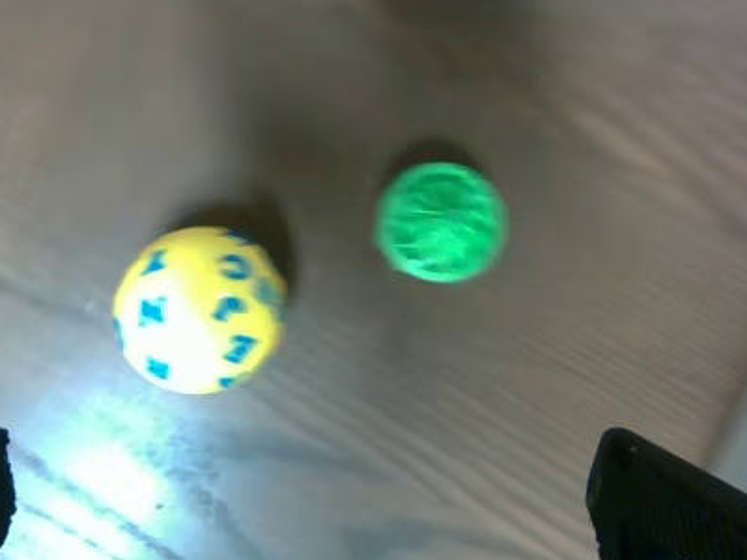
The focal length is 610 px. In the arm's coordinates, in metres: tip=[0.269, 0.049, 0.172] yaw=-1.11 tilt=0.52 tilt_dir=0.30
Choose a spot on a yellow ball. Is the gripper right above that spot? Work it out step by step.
Yellow ball: at (198, 301)
Spot straight below the gripper: (256, 357)
Gap right in the image ≈ -0.022 m
Gap up in the image ≈ 0.022 m
Image right, in the arm's axes = (cos(yaw), sin(yaw)) = (cos(-1.11), sin(-1.11)) = (0.445, -0.896)
Image up, in the arm's axes = (-sin(yaw), cos(yaw)) = (0.896, 0.445)
Move = gap right × image right + gap up × image up = -0.022 × (0.445, -0.896) + 0.022 × (0.896, 0.445) = (0.010, 0.030) m
New position = tip + move = (0.269, 0.049) + (0.010, 0.030) = (0.279, 0.079) m
Distance to move = √(0.010² + 0.030²) = 0.032 m
Lined up (within 0.02 m)? 0.032 ≥ 0.02, so no
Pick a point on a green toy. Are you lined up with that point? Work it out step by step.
Green toy: at (443, 210)
Spot straight below the gripper: (256, 357)
Gap right in the image ≈ 0.079 m
Gap up in the image ≈ 0.060 m
Image right, in the arm's axes = (cos(yaw), sin(yaw)) = (cos(-1.11), sin(-1.11)) = (0.445, -0.896)
Image up, in the arm's axes = (-sin(yaw), cos(yaw)) = (0.896, 0.445)
Move = gap right × image right + gap up × image up = 0.079 × (0.445, -0.896) + 0.060 × (0.896, 0.445) = (0.089, -0.044) m
New position = tip + move = (0.269, 0.049) + (0.089, -0.044) = (0.358, 0.005) m
Distance to move = √(0.089² + (-0.044)²) = 0.099 m
Lined up (within 0.02 m)? 0.099 ≥ 0.02, so no
